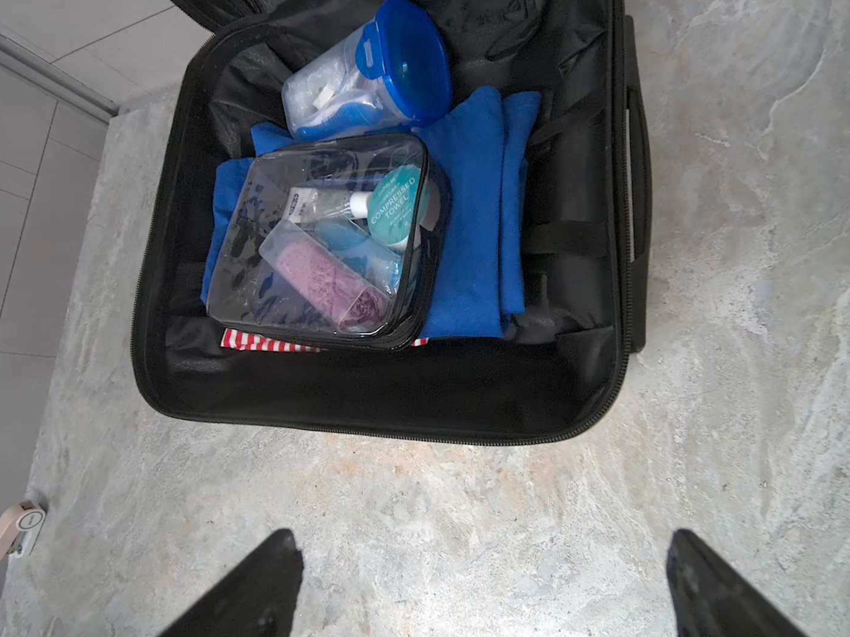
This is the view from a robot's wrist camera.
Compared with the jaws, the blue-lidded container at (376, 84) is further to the left in the image.
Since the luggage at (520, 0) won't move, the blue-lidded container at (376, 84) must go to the right in the image to meet it.
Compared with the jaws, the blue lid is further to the left in the image.
